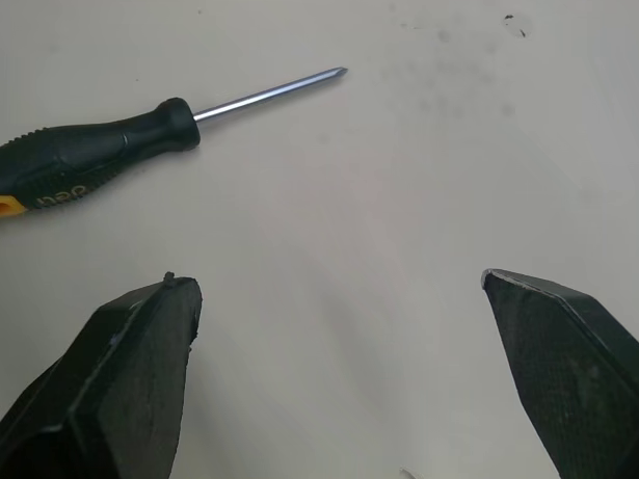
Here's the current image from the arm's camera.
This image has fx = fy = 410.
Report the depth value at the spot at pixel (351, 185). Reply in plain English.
Along the camera's viewing axis, the spot at pixel (351, 185) is 17.8 centimeters out.

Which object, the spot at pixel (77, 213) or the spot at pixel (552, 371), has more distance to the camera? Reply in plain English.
Of the spot at pixel (77, 213) and the spot at pixel (552, 371), the more distant from the viewpoint is the spot at pixel (77, 213).

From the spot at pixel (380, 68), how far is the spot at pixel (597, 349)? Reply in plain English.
As the crow flies, the spot at pixel (380, 68) to the spot at pixel (597, 349) is 16.8 centimeters.

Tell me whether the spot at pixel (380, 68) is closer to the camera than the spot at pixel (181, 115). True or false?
False.

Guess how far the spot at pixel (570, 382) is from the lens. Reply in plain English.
In this image, the depth of the spot at pixel (570, 382) is roughly 6.7 centimeters.

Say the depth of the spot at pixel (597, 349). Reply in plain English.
The scene depth at the spot at pixel (597, 349) is 6.2 centimeters.

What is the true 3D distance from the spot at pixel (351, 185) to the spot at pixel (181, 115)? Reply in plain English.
A string stretched from the spot at pixel (351, 185) to the spot at pixel (181, 115) would measure 7.5 centimeters.

